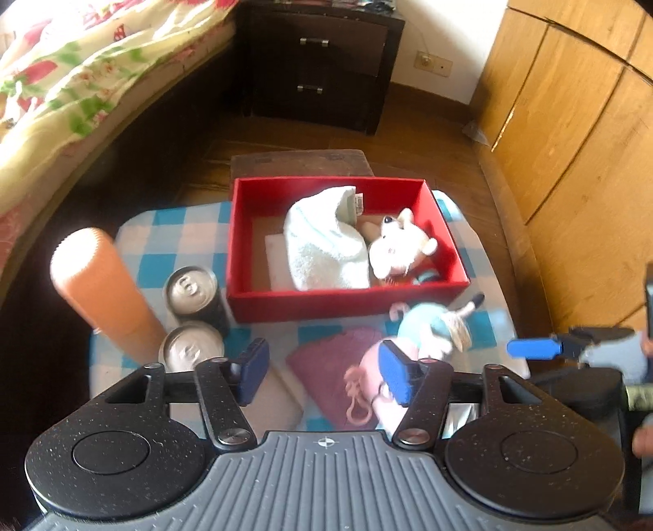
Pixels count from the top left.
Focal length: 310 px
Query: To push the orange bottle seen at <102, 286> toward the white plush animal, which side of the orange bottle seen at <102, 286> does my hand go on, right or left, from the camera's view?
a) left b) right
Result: a)
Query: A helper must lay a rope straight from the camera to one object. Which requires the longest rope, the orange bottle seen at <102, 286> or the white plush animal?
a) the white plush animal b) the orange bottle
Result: a)
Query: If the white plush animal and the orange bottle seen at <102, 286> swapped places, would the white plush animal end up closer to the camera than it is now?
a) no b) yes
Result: b)
